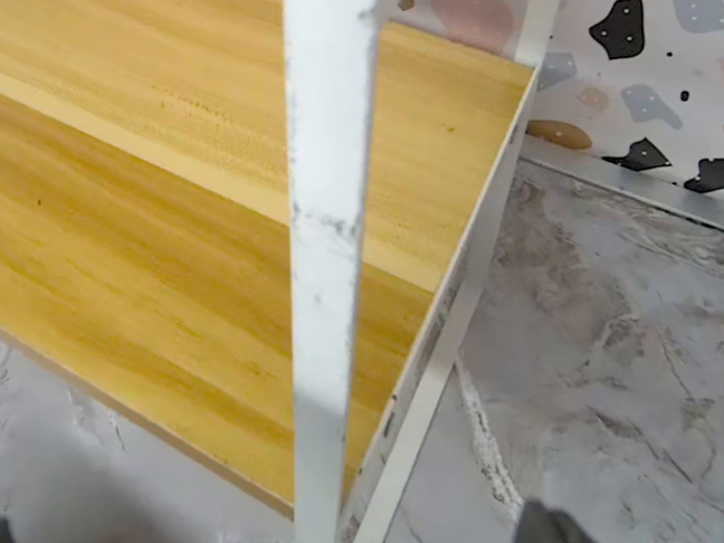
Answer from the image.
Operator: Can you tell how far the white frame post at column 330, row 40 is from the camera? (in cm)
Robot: 8.3 cm
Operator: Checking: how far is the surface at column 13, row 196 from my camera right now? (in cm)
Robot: 26.8 cm
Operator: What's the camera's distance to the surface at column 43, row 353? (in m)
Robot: 0.238 m
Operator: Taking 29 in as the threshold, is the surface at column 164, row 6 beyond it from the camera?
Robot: no
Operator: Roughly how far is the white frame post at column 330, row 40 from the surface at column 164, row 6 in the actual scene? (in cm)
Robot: 27.9 cm
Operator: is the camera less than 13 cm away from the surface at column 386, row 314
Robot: no
